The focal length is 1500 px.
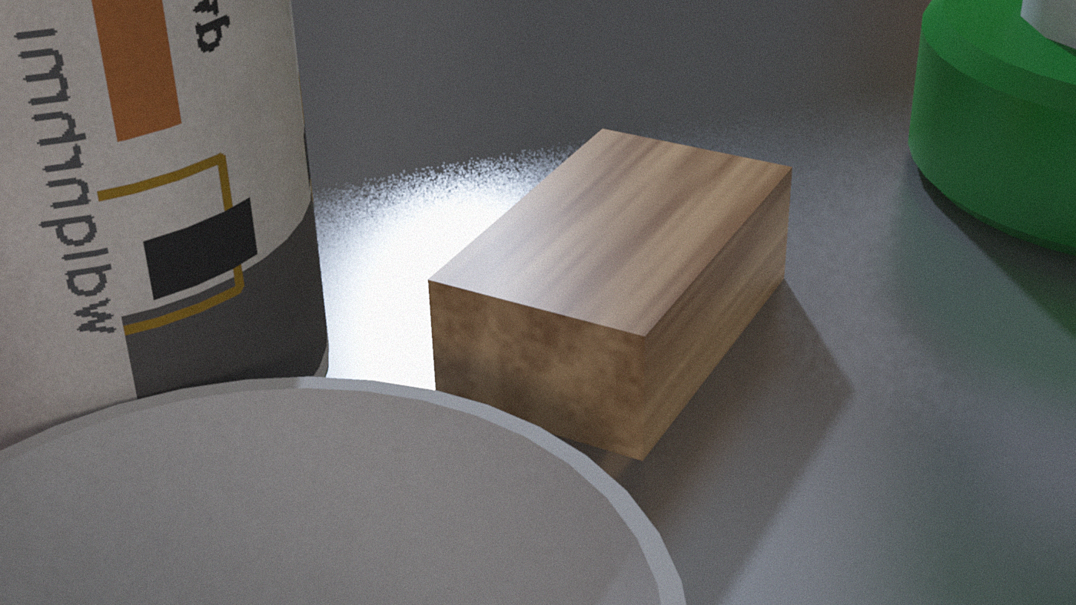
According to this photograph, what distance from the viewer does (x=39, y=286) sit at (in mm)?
208

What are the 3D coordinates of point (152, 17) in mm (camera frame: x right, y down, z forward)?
(-50, -37, 196)

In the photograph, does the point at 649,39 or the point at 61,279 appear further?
the point at 649,39

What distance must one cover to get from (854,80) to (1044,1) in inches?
3.00

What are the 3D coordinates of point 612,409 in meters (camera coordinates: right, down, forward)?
(0.012, 0.017, 0.240)

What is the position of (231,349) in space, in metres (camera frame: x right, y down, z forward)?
(-0.046, 0.007, 0.227)

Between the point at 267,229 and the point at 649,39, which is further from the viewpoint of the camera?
the point at 649,39

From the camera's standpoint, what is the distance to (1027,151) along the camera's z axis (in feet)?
0.946

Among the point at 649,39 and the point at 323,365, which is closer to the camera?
the point at 323,365

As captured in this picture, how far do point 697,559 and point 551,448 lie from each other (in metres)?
0.032

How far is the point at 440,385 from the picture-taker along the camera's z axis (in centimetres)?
25.6

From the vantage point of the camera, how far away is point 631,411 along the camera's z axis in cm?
23.8

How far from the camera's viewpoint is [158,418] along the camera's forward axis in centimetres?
21.7

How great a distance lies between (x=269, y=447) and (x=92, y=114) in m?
0.055

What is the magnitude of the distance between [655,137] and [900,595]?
156 millimetres

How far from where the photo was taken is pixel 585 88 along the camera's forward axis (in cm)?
37.2

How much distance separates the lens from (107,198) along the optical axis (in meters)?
0.204

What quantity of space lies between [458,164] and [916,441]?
0.435ft

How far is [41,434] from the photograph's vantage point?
0.694 ft

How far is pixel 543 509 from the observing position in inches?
8.07

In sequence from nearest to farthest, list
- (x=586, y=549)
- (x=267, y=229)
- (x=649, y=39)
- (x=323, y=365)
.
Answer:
(x=586, y=549), (x=267, y=229), (x=323, y=365), (x=649, y=39)

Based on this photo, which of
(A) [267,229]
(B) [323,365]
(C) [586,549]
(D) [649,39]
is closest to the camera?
(C) [586,549]
